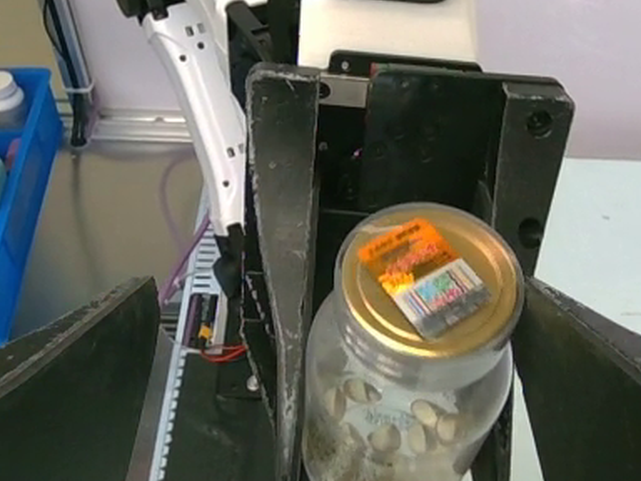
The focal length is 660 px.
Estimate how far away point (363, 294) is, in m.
0.138
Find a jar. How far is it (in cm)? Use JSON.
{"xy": [408, 346], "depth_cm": 13.2}
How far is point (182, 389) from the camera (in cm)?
61.8
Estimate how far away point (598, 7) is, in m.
0.760
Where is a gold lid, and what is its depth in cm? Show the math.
Position in the image: (479, 246)
Edges: (338, 281), (521, 281)
Span in pixels = 521 - 338 = 183 px
Actual span ≈ 4.0 cm
Depth = focal length × actual span / span in pixels = 660 × 4.0 / 183 = 14.4 cm
